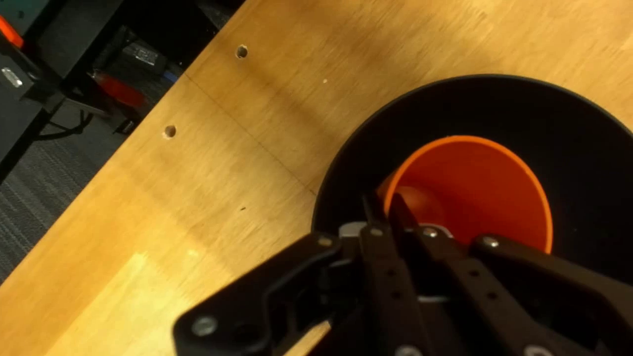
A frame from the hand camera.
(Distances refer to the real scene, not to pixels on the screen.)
[INFO] pixel (190, 102) / pixel (113, 188) distance: 3.6 inches
[INFO] pixel (68, 25) vs pixel (521, 170) closest: Pixel (521, 170)
[INFO] pixel (35, 22) camera distance: 12.3 inches
[INFO] sensor-to-pixel (140, 179) distance: 11.1 inches
